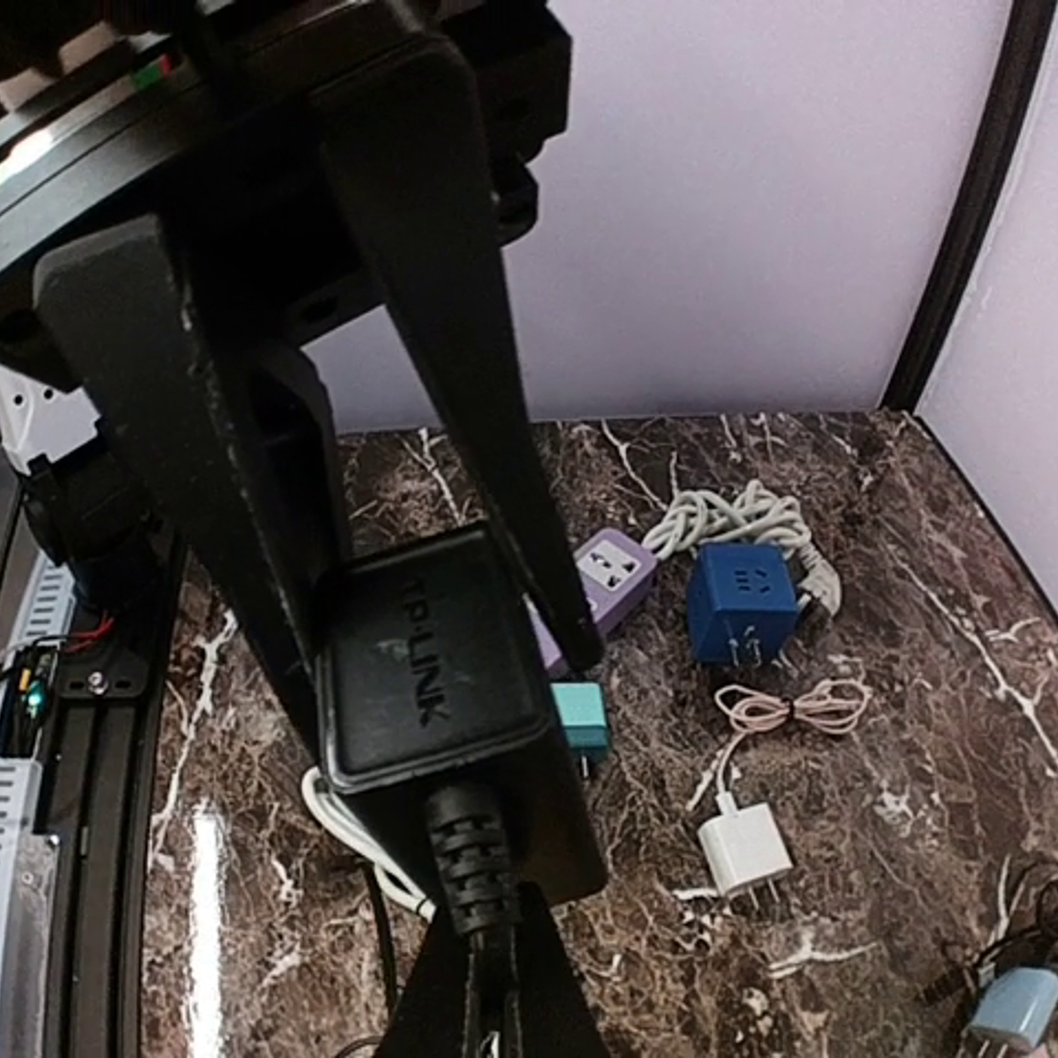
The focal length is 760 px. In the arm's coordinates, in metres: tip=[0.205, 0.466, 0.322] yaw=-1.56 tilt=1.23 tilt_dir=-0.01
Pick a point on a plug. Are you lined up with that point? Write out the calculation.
Plug: at (743, 847)
Spot straight below the gripper: (493, 914)
Offset right in the image ≈ 0.151 m
Offset up in the image ≈ 0.113 m
Image right, in the arm's axes = (cos(yaw), sin(yaw)) = (cos(-1.56), sin(-1.56)) = (0.011, -1.000)
Image up, in the arm's axes = (-sin(yaw), cos(yaw)) = (1.000, 0.011)
Move = offset right × image right + offset up × image up = 0.151 × (0.011, -1.000) + 0.113 × (1.000, 0.011) = (0.115, -0.150) m
Goal = tip + move = (0.205, 0.466) + (0.115, -0.150) = (0.320, 0.316) m
Distance to move = √(0.115² + (-0.150)²) = 0.189 m
Lined up (within 0.02 m)? 0.189 ≥ 0.02, so no
